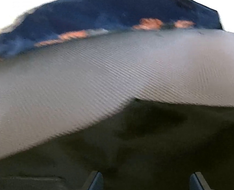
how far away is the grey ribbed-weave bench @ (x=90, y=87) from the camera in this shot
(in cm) 24.7 cm.
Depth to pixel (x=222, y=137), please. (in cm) 14.9 cm.
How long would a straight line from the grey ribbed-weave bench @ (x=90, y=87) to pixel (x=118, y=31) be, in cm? 22.0 cm.
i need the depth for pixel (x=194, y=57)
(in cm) 30.9 cm.
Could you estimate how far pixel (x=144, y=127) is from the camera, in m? 0.171 m.
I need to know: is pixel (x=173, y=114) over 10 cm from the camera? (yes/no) Yes.
